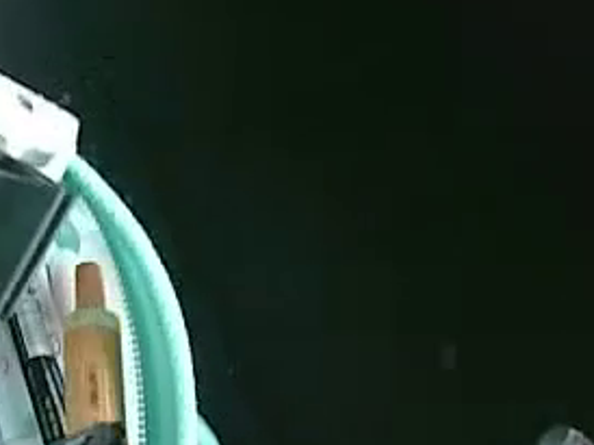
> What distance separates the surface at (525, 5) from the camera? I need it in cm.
53.9 centimetres.
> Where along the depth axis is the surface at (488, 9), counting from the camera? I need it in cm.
53.2 centimetres.
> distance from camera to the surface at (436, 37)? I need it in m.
0.511 metres.
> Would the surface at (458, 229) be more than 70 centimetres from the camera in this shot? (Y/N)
N.
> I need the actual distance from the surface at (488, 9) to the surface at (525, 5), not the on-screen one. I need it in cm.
2.2 centimetres.
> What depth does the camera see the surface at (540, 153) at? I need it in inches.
19.7 inches.
